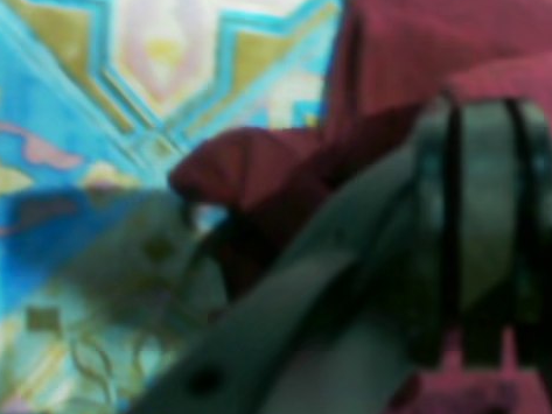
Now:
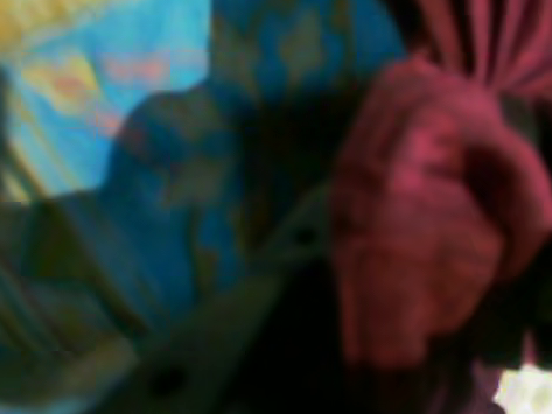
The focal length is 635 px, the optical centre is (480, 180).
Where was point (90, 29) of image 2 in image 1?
out of view
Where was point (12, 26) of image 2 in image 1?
out of view
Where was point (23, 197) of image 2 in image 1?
out of view
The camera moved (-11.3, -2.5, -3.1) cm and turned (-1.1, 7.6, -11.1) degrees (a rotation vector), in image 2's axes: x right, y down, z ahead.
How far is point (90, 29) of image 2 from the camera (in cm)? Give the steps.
In image 1: out of view, so can't triangulate
Depth: about 14.1 cm
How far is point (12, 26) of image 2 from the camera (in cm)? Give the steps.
In image 1: out of view, so can't triangulate
Depth: about 13.5 cm
